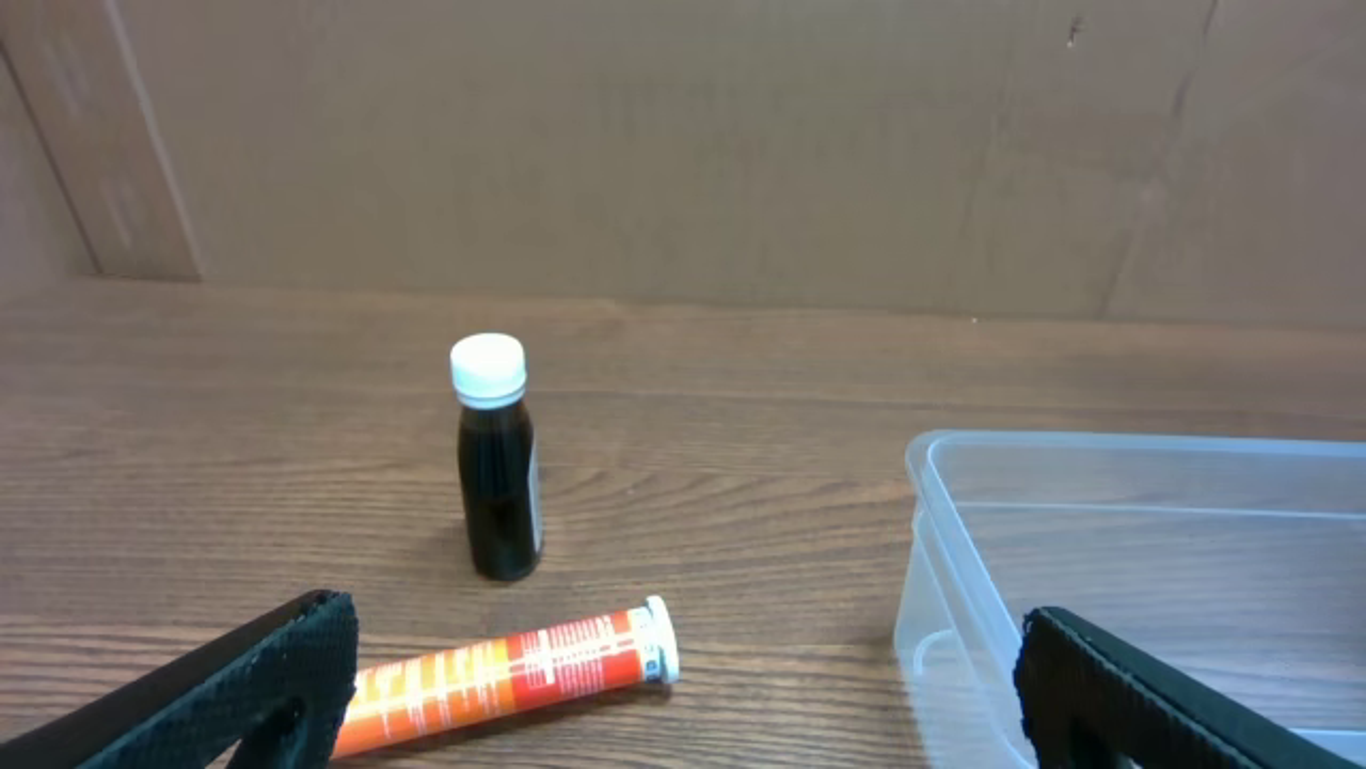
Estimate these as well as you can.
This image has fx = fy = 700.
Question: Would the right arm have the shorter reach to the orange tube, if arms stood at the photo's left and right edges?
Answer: No.

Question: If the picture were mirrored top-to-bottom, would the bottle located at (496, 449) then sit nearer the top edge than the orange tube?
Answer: No.

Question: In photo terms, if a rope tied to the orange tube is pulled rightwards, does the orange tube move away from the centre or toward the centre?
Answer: Toward the centre.

